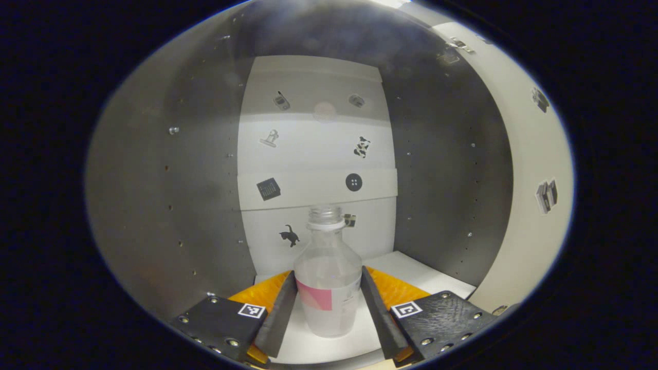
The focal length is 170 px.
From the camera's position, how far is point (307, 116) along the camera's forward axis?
1.077 feet

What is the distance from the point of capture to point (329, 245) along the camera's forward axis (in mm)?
114

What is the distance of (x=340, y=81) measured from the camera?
0.348 meters

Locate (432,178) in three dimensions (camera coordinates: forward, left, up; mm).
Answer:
(284, -210, 20)

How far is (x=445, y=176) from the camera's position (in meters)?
0.249

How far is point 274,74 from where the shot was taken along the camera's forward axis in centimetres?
29.8

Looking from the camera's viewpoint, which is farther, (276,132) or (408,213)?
(408,213)

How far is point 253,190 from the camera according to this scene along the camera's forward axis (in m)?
0.299

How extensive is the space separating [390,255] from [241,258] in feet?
1.161

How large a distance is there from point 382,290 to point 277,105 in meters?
0.390

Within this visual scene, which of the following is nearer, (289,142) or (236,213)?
(236,213)

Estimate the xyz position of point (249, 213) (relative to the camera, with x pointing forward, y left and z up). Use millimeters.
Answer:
(297, 158, -60)

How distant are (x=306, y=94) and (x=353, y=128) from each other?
0.146 metres

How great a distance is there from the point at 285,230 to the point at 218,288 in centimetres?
20.5

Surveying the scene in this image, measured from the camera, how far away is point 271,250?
0.312 m

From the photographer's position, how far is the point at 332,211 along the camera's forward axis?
0.373ft

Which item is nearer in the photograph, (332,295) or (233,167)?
(332,295)

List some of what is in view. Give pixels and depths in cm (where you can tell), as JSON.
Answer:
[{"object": "cabinet door", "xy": [537, 169]}, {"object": "white back panel", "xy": [316, 154], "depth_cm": 33.6}, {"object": "clear plastic bottle", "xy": [328, 288]}]
